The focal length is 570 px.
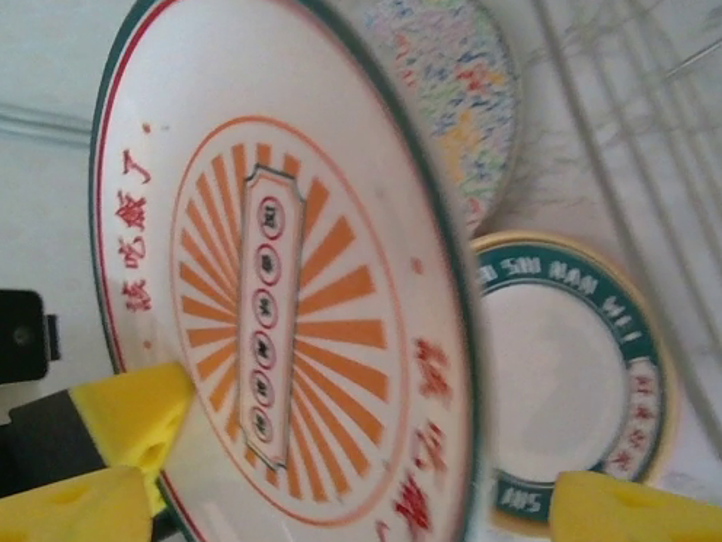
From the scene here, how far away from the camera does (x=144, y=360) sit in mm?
215

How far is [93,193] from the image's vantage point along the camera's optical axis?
8.18 inches

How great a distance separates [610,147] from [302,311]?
0.302 meters

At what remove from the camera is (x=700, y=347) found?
328 mm

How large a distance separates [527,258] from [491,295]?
0.046 m

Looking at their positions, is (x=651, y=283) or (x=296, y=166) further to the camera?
(x=651, y=283)

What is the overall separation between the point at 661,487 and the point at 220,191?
32.8cm

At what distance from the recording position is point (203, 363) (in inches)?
7.56

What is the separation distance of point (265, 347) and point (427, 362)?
66mm

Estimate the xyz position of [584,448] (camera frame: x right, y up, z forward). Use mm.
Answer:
(146, -116, 375)

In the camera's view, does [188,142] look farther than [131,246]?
No

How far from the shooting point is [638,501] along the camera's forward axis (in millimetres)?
80

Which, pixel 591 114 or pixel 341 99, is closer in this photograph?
pixel 341 99

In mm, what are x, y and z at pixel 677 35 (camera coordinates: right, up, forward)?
(188, 140, 344)

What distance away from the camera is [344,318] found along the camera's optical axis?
130 millimetres

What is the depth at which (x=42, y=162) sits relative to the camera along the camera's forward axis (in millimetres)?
776

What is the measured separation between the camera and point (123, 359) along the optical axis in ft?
0.729

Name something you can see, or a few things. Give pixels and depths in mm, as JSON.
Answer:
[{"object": "multicolour plate", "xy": [446, 83], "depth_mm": 458}]
